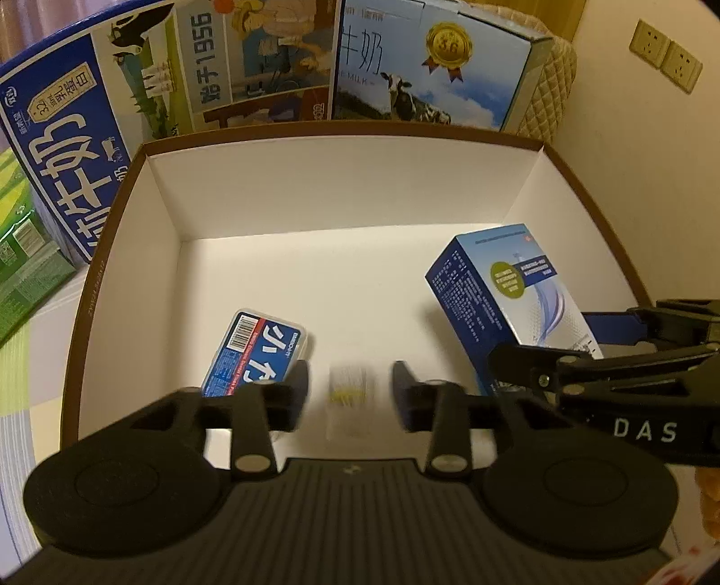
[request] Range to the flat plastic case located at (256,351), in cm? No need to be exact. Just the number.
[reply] 21
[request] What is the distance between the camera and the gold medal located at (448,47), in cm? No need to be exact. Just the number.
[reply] 24
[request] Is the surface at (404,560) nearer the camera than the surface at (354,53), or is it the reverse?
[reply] surface at (404,560)
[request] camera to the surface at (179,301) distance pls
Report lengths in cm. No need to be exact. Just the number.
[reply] 26
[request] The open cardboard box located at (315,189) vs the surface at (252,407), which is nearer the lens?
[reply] surface at (252,407)
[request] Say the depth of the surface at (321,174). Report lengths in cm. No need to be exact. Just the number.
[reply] 26
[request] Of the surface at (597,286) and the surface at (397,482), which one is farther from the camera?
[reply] surface at (597,286)
